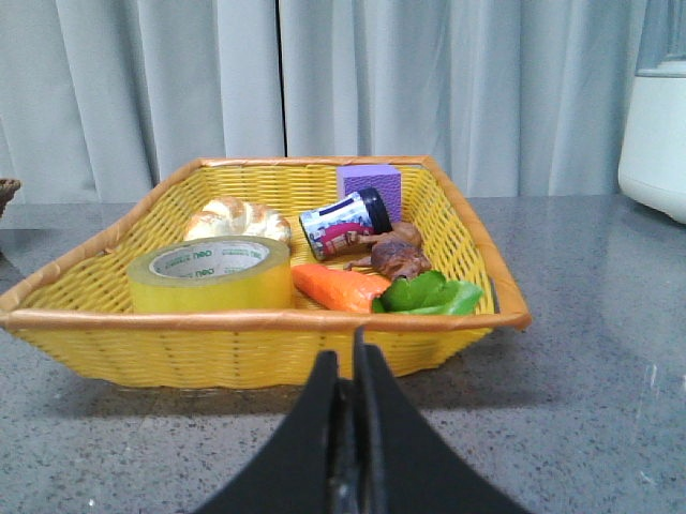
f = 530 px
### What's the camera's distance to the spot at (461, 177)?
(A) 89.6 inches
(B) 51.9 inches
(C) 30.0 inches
C

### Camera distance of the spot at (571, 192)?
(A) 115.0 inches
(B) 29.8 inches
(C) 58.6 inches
B

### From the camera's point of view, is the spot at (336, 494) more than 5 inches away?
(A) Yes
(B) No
B

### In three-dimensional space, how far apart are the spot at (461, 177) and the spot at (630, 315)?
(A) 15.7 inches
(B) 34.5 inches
A

